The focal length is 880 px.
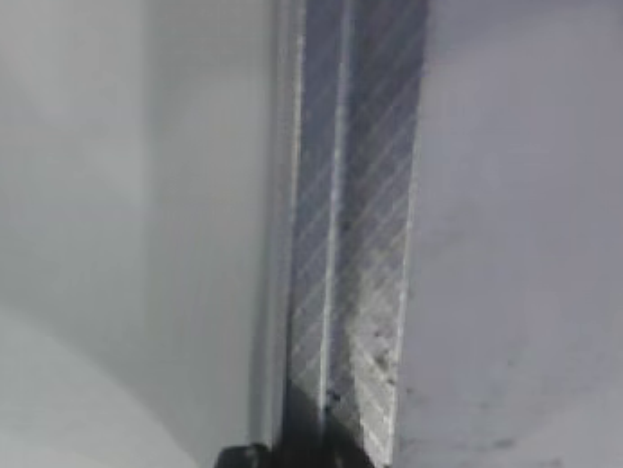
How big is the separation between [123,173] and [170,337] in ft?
0.081

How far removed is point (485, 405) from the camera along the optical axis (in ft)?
0.450

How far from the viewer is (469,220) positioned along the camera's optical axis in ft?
0.423

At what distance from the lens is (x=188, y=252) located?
4.87 inches

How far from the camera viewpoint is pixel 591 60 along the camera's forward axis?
0.126m

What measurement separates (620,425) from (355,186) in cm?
6.0

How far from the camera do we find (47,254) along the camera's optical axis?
0.119 metres

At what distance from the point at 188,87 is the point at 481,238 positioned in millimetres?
47

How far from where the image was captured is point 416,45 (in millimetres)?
121

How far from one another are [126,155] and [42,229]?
0.015 m

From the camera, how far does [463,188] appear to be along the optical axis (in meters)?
0.128

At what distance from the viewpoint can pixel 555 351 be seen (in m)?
0.137

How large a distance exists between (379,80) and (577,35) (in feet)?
0.093

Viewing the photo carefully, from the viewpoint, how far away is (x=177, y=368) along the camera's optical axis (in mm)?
127

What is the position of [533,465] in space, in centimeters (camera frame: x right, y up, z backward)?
(3.5, -3.7, -14.2)

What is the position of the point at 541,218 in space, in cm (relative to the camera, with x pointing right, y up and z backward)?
(3.3, 0.2, -13.1)

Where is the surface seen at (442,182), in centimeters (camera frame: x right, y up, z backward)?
(1.8, 0.7, -12.7)

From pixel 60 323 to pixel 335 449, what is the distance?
4.2 centimetres
